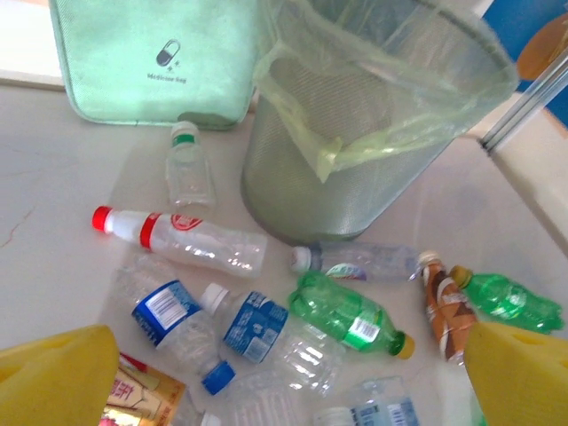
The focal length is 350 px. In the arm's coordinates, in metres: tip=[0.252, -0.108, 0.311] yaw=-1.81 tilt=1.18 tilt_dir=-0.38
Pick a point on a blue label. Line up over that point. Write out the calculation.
Blue label: pixel (257, 326)
Going straight down, the gripper lands: below the image
Error right in the image ≈ 0.046 m
Error up in the image ≈ 0.105 m
Image right, in the arm's axes = (cos(yaw), sin(yaw)) = (cos(-1.81), sin(-1.81)) = (-0.237, -0.972)
Image up, in the arm's axes = (-sin(yaw), cos(yaw)) = (0.972, -0.237)
Move = error right * image right + error up * image up = 0.046 * (-0.237, -0.972) + 0.105 * (0.972, -0.237) = (0.091, -0.070) m
New position = tip + move = (0.252, -0.108) + (0.091, -0.070) = (0.343, -0.178) m
Length of the move = sqrt(0.091^2 + (-0.070)^2) = 0.115 m
Lined up before moving (within 0.02 m)? 0.115 >= 0.02, so no
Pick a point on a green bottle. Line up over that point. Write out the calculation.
Green bottle: pixel (346, 315)
Going straight down, the gripper lands: below the image
Error right in the image ≈ 0.149 m
Error up in the image ≈ 0.133 m
Image right, in the arm's axes = (cos(yaw), sin(yaw)) = (cos(-1.81), sin(-1.81)) = (-0.237, -0.972)
Image up, in the arm's axes = (-sin(yaw), cos(yaw)) = (0.972, -0.237)
Move = error right * image right + error up * image up = 0.149 * (-0.237, -0.972) + 0.133 * (0.972, -0.237) = (0.094, -0.176) m
New position = tip + move = (0.252, -0.108) + (0.094, -0.176) = (0.346, -0.284) m
Length of the move = sqrt(0.094^2 + (-0.176)^2) = 0.200 m
Lined up before moving (within 0.02 m)? 0.200 >= 0.02, so no
